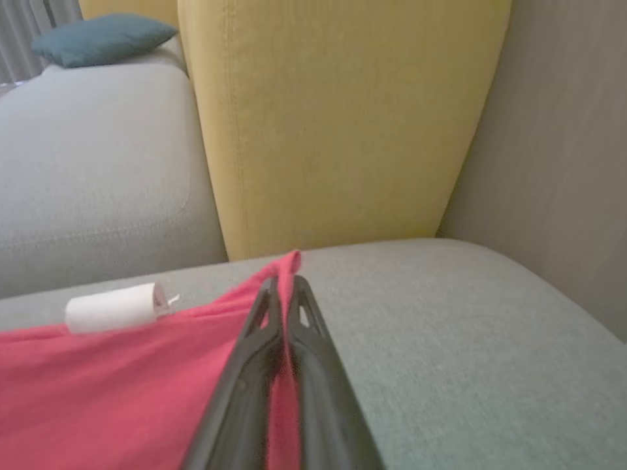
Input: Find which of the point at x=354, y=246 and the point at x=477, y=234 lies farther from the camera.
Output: point at x=477, y=234
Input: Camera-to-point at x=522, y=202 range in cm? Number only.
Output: 38.6
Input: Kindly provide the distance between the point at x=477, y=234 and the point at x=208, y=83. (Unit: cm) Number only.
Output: 37.2
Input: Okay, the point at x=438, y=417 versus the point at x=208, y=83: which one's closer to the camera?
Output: point at x=438, y=417
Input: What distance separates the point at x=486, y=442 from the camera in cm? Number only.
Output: 16.9
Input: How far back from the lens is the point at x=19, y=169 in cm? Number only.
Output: 42.3
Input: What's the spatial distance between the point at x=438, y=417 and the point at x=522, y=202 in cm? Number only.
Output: 29.9
